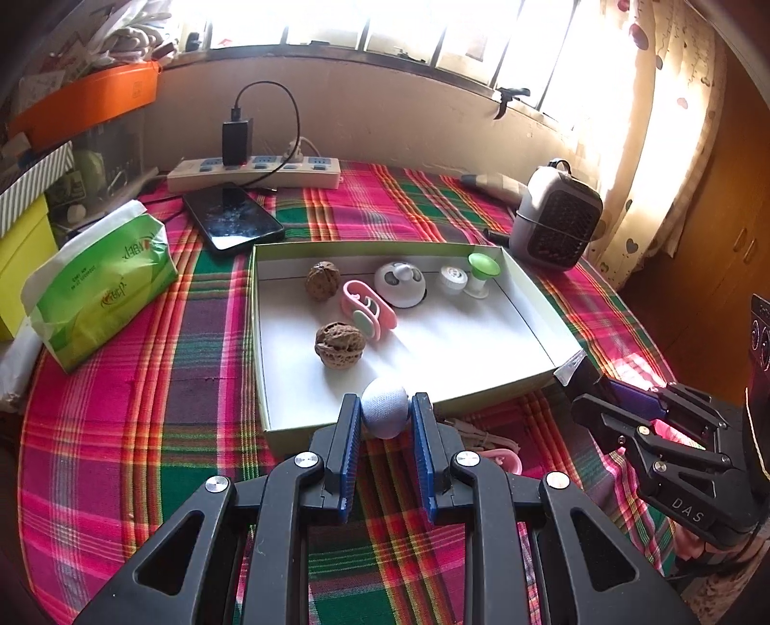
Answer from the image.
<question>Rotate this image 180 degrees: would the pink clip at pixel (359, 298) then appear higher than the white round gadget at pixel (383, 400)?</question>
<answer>no</answer>
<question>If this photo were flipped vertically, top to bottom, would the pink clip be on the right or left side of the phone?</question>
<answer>right</answer>
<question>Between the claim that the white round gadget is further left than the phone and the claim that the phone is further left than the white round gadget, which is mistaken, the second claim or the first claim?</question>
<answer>the first claim</answer>
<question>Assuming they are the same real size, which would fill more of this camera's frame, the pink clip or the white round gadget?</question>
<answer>the white round gadget</answer>
